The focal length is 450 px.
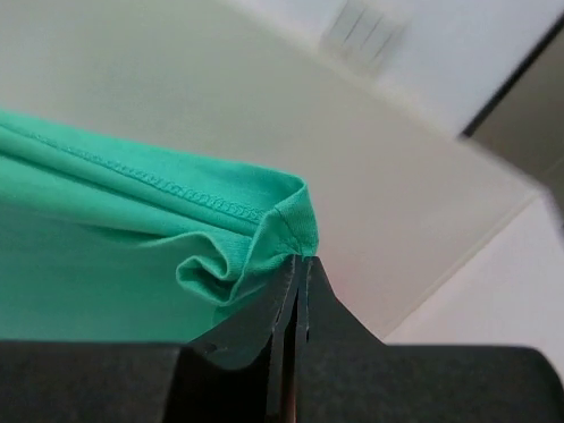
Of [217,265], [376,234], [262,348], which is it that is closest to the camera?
[262,348]

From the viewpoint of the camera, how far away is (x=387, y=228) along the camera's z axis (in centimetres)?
70.0

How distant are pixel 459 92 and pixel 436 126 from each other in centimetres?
5.5

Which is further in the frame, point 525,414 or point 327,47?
point 327,47

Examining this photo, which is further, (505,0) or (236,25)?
(236,25)

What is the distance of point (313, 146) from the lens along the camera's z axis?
65.2cm

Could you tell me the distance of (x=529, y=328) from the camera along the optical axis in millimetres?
496

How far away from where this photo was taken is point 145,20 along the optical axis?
0.608 metres

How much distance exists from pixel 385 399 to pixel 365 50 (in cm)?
61.2

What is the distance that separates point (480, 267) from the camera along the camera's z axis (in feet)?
2.133

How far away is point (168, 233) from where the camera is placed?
0.534 ft

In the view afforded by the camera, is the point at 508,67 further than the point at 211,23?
No

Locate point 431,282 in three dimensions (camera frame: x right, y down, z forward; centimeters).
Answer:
(25.4, 12.1, 73.8)

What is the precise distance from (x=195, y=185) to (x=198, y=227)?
0.054ft

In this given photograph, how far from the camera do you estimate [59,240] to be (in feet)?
0.569

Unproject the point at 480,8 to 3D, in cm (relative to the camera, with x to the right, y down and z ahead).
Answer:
(24.3, -24.9, 52.1)

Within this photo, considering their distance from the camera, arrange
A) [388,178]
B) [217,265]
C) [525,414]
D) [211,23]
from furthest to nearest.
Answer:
[388,178] → [211,23] → [217,265] → [525,414]

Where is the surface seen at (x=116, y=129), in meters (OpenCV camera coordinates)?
(-0.259, -0.128, 0.721)

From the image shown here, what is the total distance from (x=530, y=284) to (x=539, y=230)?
0.252 ft

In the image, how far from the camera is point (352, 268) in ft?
2.516

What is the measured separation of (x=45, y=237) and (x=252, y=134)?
50.9cm

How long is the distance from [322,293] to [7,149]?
13.0 centimetres

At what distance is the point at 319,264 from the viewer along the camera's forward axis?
133 mm
